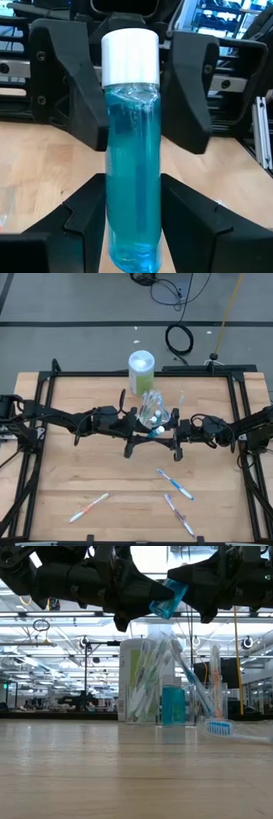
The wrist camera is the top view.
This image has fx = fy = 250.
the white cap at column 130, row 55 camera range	3 in
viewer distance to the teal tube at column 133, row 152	3 in
